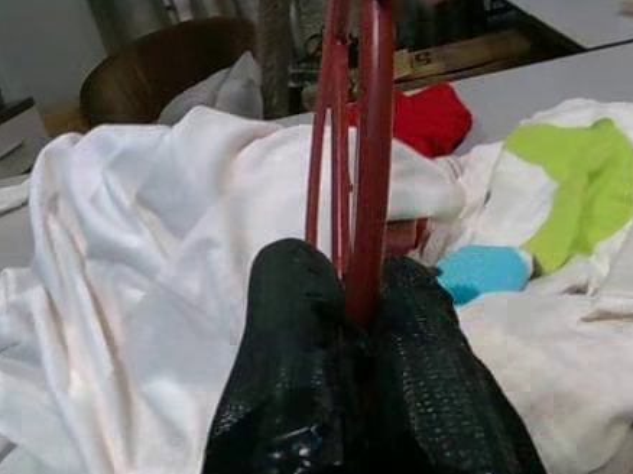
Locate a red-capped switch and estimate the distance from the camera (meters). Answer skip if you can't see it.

skip

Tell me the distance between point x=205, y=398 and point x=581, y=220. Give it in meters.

0.222 m

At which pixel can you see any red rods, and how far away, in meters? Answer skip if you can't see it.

x=360, y=143, 0.064 m

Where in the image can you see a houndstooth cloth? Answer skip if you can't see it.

skip

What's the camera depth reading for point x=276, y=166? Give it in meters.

0.266 m

